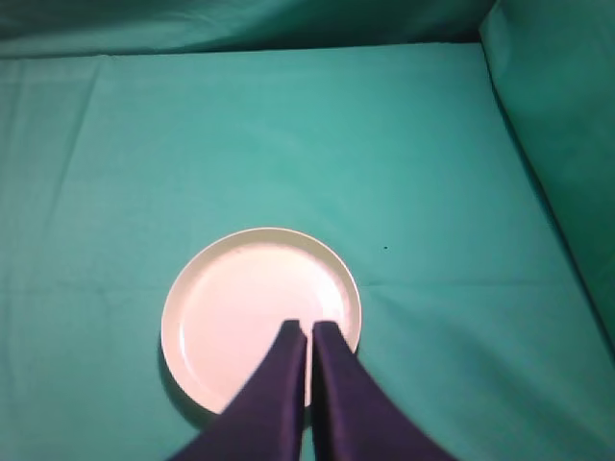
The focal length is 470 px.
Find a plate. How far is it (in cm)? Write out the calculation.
Position in the image: (261, 278)
Endpoints: (161, 327), (360, 309)
Size in pixels = sqrt((360 - 161)^2 + (327 - 309)^2) = 200 px
Actual size ≈ 18.5 cm
Distance = focal length * actual size / size in pixels = 470 * 18.5 / 200 = 43.5 cm
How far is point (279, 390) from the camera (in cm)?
8.1
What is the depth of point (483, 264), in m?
0.471
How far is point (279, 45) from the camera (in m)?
0.667
